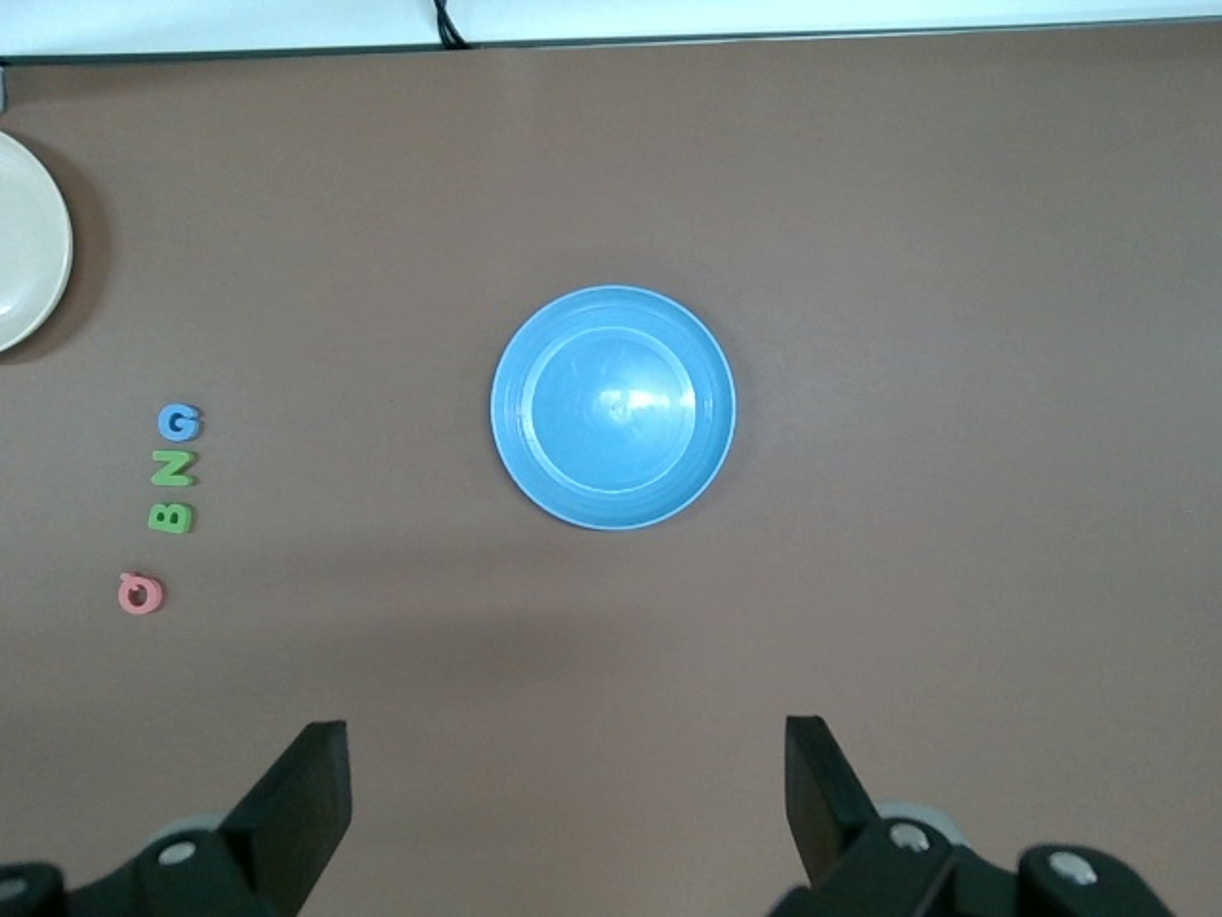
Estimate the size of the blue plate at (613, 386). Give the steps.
Actual size ~ 19.8 cm
Opposite edges: (491, 407), (734, 407)
Size in the image = 734 - 491 = 243 px
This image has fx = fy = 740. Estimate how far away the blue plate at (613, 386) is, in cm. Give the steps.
Depth = focal length * actual size / size in the image = 740 * 19.8 / 243 = 60.3 cm
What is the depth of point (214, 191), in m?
0.623
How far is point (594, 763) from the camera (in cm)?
62.6
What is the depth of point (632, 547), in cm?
62.3
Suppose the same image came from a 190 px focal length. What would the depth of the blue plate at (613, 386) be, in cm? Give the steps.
Depth = focal length * actual size / size in the image = 190 * 19.8 / 243 = 15.5 cm
